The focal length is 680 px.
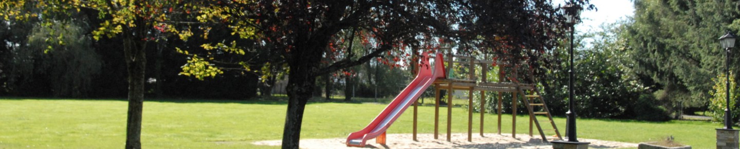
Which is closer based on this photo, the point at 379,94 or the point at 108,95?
the point at 108,95

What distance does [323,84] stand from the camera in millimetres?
57219

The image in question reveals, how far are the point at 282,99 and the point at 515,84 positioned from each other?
35198 millimetres

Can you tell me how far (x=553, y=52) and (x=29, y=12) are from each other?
7.09 meters

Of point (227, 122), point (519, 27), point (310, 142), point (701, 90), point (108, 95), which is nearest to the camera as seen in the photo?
point (519, 27)

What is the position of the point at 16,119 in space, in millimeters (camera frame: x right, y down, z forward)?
(-10480, 1332, 20281)

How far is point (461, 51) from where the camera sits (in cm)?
945

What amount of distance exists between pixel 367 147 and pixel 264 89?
42414 mm

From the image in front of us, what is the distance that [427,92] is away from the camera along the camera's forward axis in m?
57.3

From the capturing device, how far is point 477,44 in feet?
28.8

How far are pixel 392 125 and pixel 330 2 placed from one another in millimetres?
14675

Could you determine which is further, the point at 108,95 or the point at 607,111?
the point at 108,95

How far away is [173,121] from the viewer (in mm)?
21453

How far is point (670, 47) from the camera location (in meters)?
29.1

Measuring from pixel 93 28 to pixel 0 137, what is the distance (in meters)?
32.4

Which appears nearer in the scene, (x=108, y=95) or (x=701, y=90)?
(x=701, y=90)

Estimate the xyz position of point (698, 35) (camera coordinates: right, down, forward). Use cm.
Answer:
(1271, -152, 2648)

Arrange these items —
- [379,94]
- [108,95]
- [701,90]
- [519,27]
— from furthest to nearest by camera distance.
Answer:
[379,94]
[108,95]
[701,90]
[519,27]

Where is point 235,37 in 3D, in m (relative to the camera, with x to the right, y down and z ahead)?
(-8.70, -2.38, 44.34)

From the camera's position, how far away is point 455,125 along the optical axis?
2430cm

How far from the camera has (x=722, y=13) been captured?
2523 centimetres

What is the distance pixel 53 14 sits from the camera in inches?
421

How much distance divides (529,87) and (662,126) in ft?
29.0
